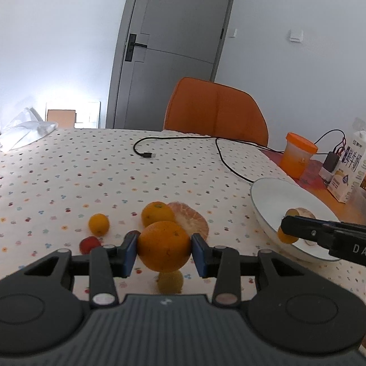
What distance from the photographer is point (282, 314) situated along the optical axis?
49 mm

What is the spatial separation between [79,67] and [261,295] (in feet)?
5.680

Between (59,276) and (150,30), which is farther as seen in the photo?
(150,30)

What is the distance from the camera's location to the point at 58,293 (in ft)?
0.173

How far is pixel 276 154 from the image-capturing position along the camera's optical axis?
671 mm

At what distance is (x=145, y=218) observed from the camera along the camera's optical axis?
0.787 feet

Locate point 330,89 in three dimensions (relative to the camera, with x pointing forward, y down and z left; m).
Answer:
(0.761, -0.457, -0.731)

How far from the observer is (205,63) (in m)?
1.603

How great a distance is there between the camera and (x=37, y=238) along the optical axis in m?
0.188

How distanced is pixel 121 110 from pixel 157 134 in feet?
4.055

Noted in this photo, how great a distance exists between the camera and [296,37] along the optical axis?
850mm

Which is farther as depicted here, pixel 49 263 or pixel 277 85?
pixel 277 85

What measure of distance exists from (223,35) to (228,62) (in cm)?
29.6

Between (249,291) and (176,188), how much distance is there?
0.199 meters

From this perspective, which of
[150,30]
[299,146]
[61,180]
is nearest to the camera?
[61,180]

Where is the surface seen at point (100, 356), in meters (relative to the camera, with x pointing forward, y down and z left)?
(0.033, 0.040, 0.018)

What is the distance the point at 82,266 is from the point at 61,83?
1.703m

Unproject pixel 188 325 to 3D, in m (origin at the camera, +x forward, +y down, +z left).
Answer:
(0.047, 0.039, -0.002)

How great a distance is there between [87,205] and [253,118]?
31.30 inches

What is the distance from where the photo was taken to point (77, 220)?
0.758 feet

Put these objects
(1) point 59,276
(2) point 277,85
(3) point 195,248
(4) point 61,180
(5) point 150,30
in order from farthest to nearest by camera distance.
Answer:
1. (5) point 150,30
2. (2) point 277,85
3. (4) point 61,180
4. (3) point 195,248
5. (1) point 59,276

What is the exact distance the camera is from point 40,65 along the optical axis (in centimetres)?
113.8

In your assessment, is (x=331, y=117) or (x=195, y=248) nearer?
(x=195, y=248)
